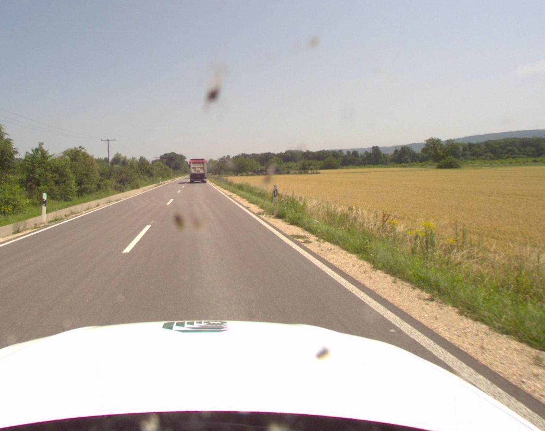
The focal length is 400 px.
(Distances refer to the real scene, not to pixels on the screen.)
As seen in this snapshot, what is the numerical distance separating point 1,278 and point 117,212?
10.8 metres

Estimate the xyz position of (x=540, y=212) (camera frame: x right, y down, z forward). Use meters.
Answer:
(10.71, -0.26, 19.24)

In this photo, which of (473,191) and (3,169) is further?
(473,191)

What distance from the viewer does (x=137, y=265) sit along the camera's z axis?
6.45m

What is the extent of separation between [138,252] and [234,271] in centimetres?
232

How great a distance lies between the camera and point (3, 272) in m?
6.06

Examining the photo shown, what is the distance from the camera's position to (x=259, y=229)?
424 inches

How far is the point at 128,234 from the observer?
31.9 feet

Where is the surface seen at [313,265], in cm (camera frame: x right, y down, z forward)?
(59, 81, 703)

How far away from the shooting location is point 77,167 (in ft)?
95.5

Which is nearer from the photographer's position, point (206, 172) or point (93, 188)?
point (93, 188)

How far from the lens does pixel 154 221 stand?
1237cm

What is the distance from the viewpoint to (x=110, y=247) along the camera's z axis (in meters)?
8.01

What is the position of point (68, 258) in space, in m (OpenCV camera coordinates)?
(-3.89, 0.84, 7.02)

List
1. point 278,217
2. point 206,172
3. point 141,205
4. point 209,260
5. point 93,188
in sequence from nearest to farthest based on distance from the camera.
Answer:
1. point 209,260
2. point 278,217
3. point 141,205
4. point 93,188
5. point 206,172

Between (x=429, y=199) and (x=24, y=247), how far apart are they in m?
24.2

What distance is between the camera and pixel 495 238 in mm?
13514

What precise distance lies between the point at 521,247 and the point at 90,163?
99.3 feet

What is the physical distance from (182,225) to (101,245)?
11.6 feet

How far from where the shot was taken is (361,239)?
10.4 metres

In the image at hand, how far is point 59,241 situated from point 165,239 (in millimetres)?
2659

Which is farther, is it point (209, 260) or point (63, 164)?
point (63, 164)

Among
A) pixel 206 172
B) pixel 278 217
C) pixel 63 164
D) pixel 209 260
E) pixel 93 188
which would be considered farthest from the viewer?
pixel 206 172
